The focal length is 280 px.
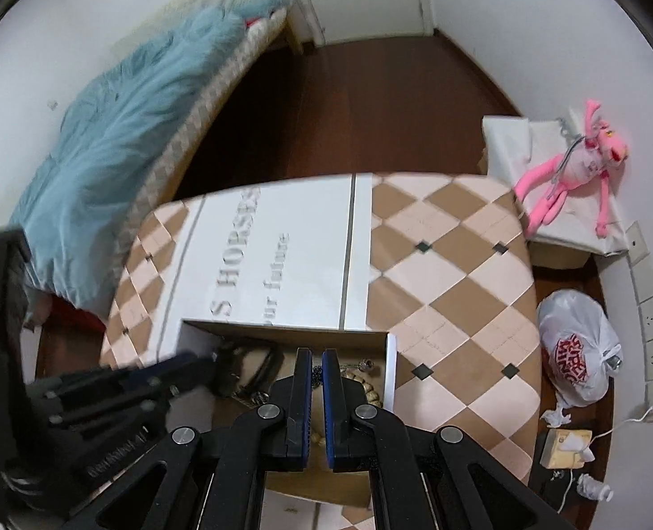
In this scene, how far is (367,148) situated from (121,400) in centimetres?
105.4

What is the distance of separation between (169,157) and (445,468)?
700 millimetres

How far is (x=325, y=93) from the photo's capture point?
4.083 feet

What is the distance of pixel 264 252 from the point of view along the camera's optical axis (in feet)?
1.010

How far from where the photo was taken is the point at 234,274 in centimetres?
30.6

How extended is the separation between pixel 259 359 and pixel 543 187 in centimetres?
73.0

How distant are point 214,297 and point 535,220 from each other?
62.2cm

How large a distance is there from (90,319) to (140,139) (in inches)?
17.64

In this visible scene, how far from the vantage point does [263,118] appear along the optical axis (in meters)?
1.266

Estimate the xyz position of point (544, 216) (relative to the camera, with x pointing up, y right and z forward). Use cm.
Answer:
(12.2, 49.5, 47.3)

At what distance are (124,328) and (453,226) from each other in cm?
45.3

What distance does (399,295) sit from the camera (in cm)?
24.9

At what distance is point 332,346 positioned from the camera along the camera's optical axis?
227 mm

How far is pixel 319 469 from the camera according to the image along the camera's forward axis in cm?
17.9

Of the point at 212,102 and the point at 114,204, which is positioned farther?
the point at 212,102

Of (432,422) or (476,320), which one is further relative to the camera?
(476,320)

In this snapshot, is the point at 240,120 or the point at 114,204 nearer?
the point at 114,204

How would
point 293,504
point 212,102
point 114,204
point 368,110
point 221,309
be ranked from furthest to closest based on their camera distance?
point 368,110 → point 212,102 → point 114,204 → point 221,309 → point 293,504

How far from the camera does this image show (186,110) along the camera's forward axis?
585 millimetres

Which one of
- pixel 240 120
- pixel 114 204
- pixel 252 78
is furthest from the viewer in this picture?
pixel 252 78

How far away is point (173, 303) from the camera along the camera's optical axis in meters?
0.313

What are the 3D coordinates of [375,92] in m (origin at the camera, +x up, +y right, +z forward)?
(0.862, 0.246, 1.158)

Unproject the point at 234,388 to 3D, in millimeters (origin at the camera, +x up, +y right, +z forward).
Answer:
(-119, -89, 238)
